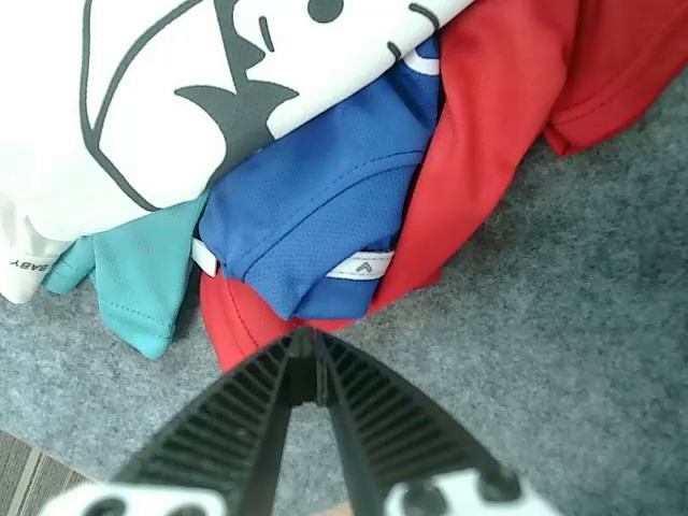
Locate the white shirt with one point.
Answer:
[130,96]

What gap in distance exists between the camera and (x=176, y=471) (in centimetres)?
7.9

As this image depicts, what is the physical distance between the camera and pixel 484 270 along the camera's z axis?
19.0 centimetres

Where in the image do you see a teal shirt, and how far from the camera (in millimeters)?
(134, 280), 194 millimeters

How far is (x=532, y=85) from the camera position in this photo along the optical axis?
14.8 cm

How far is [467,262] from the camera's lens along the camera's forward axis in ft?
0.624

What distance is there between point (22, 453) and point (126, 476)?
123.7 cm

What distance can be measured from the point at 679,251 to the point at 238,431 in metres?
0.174

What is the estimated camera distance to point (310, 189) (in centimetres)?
15.8

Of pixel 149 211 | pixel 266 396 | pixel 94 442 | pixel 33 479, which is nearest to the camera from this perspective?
pixel 266 396

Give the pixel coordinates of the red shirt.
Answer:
(505,139)

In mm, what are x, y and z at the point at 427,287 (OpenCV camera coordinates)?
(34, 11, 194)

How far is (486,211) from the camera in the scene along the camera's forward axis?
15.7 centimetres

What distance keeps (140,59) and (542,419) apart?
0.619 feet

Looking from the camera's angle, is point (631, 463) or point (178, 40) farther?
point (631, 463)

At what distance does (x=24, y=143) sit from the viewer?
15.2cm

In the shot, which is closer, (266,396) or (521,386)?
(266,396)

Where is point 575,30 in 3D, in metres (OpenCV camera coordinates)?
(0.079, -0.077, 0.164)

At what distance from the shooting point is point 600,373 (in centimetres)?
18.8

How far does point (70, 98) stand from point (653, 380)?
22.3 cm

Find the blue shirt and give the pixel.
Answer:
(323, 204)
